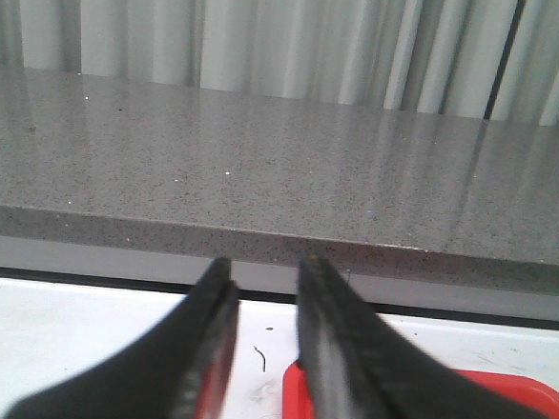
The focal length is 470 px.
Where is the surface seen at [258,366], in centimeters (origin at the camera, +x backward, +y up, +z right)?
(-48.7, -15.9, -2.2)

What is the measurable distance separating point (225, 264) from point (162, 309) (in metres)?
0.463

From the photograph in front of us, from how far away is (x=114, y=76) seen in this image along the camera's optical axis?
1.129 m

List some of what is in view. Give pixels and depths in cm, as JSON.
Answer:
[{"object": "red tray", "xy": [297, 394], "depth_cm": 42.2}]

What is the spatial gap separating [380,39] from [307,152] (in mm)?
465

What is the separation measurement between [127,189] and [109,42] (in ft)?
2.090

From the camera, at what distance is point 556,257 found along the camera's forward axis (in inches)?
22.00

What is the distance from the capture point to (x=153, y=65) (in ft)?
3.615

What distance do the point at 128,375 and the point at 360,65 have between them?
1.105 metres

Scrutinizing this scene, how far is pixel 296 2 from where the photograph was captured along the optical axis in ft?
3.335

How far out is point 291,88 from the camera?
1120 millimetres

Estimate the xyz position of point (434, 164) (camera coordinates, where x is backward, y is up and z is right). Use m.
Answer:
(-0.811, 0.079, 0.268)

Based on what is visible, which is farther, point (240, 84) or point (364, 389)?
point (240, 84)

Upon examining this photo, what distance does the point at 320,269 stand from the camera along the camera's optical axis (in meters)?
0.110

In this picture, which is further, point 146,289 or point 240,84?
point 240,84

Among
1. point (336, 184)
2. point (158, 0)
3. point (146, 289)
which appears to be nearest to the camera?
point (146, 289)

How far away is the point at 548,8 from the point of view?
3.415 feet

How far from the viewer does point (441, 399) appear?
0.216 feet
